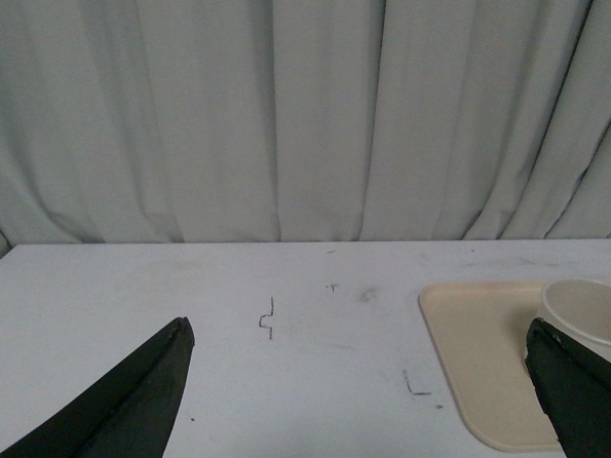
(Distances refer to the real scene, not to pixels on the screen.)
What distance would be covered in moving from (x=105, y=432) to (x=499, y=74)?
1.768 ft

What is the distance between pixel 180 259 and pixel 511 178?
1.573 ft

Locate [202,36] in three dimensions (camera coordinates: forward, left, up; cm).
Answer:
(44.2, 11.0, 20.6)

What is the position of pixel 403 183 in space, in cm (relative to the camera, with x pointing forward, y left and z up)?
(55.0, -13.2, 6.1)

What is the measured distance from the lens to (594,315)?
0.398 m

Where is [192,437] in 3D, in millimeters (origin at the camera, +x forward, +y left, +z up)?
(352, 98, -181)

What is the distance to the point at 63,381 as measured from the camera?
0.407 metres

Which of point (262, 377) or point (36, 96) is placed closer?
point (262, 377)

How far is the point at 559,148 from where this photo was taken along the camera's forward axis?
52.1 cm

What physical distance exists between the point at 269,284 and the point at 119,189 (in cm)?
23.8

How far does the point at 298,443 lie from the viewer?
346 mm

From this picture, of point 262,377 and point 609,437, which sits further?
point 262,377

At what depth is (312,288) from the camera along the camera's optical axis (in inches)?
21.00

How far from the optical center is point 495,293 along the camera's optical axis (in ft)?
1.692

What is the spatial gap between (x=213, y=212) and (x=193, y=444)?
315mm

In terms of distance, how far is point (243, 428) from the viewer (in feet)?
1.177

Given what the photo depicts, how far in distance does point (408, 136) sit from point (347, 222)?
15.4 cm

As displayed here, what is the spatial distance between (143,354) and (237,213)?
1.665 feet

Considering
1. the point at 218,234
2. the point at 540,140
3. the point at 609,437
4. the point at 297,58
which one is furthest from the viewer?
the point at 218,234

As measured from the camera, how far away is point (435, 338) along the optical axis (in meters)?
0.443

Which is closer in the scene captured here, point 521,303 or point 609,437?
point 609,437

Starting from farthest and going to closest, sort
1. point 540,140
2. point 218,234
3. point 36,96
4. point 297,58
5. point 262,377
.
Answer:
point 218,234
point 540,140
point 36,96
point 297,58
point 262,377

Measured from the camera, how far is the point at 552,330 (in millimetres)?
92
